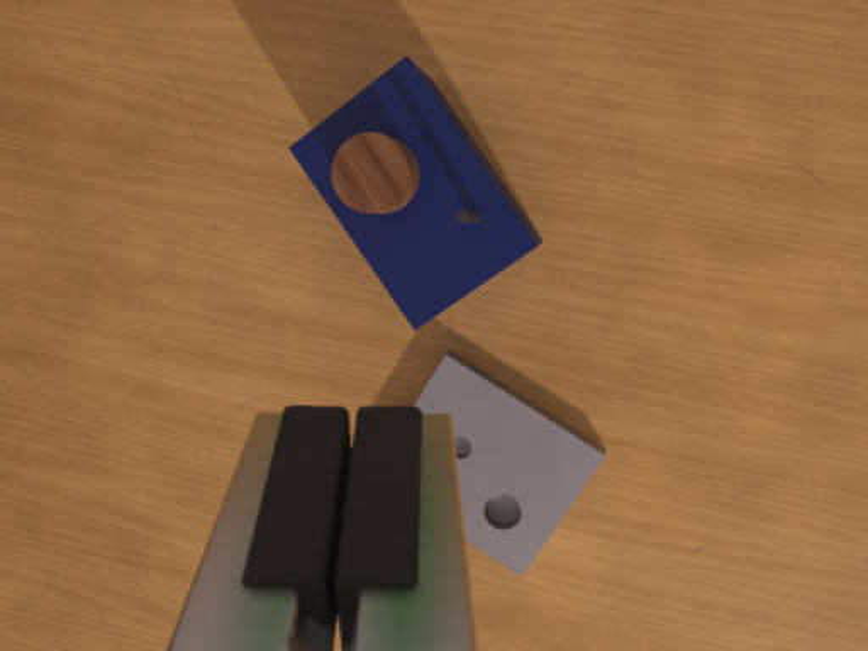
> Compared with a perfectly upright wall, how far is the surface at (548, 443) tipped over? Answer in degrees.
90
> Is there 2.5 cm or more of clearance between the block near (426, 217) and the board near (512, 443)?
no
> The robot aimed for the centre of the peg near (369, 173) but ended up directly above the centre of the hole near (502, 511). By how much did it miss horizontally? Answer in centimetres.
16.1
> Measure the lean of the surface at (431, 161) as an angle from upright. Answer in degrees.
90
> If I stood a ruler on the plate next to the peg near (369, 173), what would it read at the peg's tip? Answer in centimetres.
2.0
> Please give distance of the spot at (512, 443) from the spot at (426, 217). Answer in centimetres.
11.8
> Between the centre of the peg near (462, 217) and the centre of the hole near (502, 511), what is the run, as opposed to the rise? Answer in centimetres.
13.8
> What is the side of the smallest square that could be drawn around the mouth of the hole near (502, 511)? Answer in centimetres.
1.8
